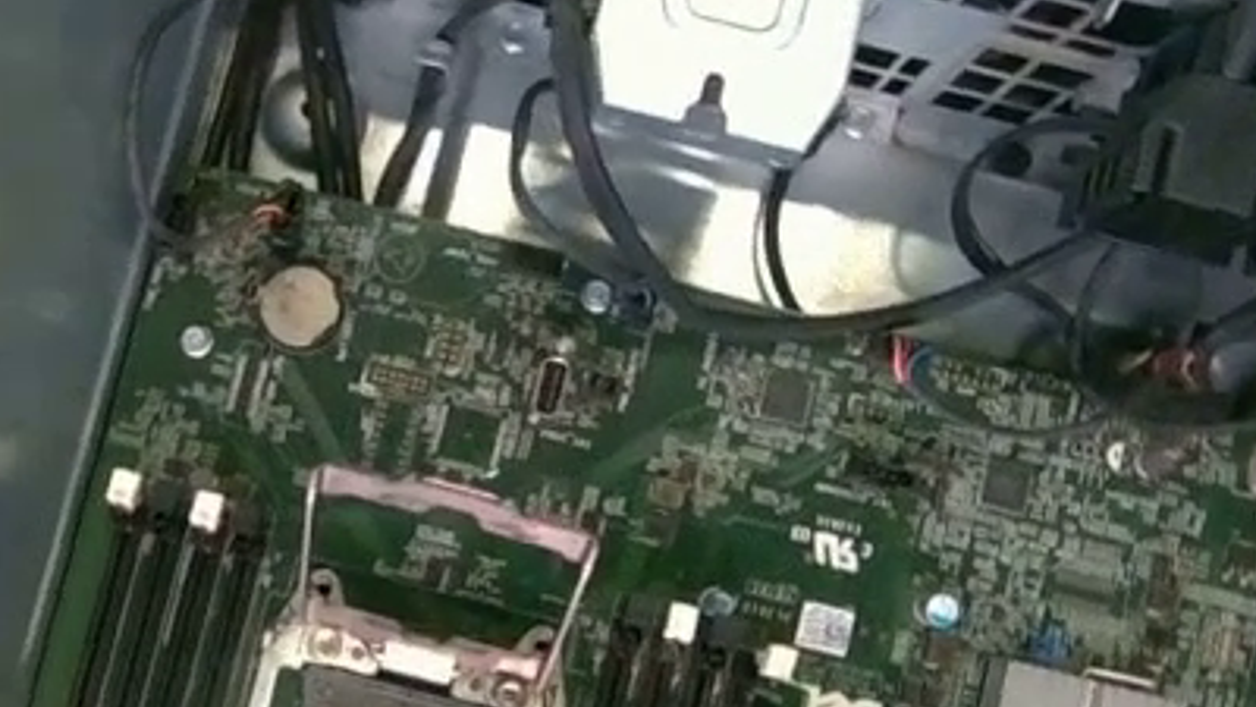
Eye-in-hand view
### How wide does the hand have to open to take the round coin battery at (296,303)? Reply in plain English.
The width across the round coin battery at (296,303) works out to 0.022 m.

